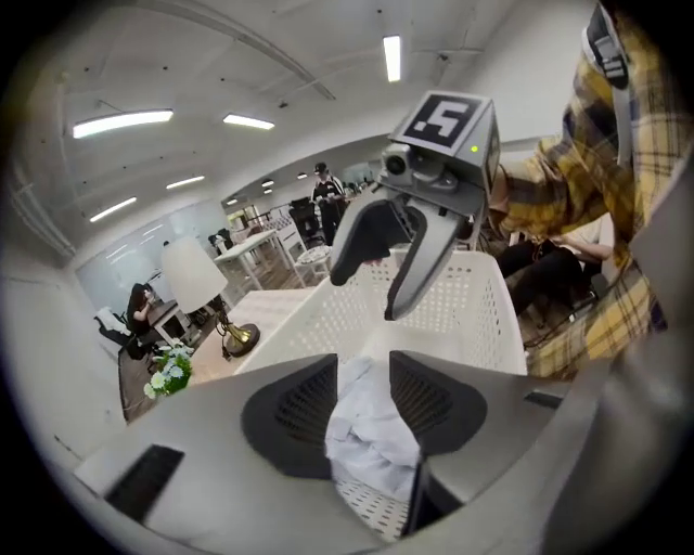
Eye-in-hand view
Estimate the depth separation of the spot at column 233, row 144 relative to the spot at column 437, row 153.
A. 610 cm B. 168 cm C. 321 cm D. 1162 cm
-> C
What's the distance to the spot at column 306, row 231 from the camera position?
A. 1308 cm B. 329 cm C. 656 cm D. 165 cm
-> B
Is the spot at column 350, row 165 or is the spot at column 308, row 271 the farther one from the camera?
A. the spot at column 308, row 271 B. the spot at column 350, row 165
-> B
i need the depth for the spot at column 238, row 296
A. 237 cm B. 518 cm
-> A
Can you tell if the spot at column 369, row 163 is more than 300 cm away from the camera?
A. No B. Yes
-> B
